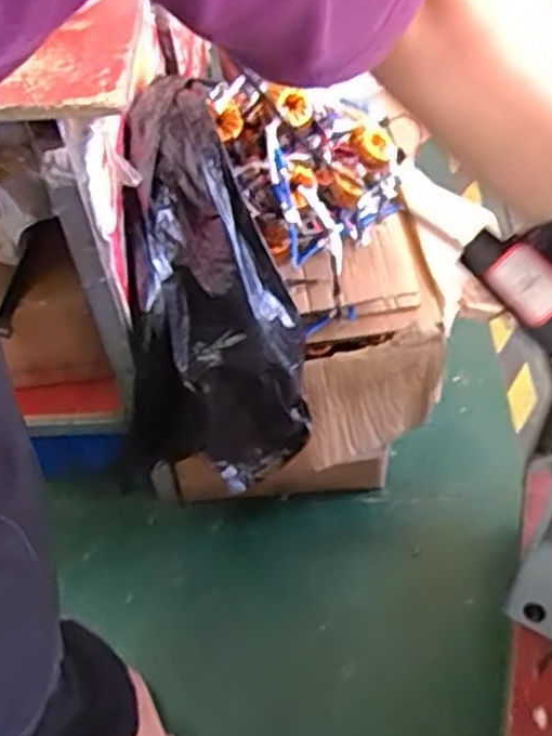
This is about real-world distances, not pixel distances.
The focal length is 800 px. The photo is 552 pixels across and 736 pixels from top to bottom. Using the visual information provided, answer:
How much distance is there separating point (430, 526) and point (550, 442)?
0.778 feet

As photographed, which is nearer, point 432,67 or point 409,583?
point 432,67

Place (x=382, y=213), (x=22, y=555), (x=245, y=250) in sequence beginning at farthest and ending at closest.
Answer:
(x=382, y=213), (x=245, y=250), (x=22, y=555)

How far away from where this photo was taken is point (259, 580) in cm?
122.6

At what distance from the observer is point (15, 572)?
0.514 metres

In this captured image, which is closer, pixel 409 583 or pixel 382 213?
pixel 382 213

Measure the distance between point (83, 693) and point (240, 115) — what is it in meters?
0.706

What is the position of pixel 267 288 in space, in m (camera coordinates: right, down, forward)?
(-0.010, -0.097, 0.979)

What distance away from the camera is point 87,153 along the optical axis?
30.62 inches

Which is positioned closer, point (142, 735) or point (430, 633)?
point (142, 735)

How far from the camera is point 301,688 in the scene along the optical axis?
113.4 cm

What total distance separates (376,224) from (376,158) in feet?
0.337

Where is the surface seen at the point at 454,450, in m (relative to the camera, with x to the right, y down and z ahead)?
(0.301, 0.140, 1.360)

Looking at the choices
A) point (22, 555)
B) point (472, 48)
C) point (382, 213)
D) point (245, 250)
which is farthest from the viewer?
point (382, 213)

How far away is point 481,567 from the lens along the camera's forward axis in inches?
48.10

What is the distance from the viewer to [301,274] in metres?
1.094

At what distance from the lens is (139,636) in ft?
3.828

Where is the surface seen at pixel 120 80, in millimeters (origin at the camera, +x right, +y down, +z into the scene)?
(-136, -251, 698)

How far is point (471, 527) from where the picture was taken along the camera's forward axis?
127.2 cm

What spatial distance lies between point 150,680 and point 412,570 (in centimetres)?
41.5

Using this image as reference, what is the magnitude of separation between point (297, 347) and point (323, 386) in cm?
8.8

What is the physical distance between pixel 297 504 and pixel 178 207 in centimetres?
55.9

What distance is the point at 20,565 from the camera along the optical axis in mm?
516
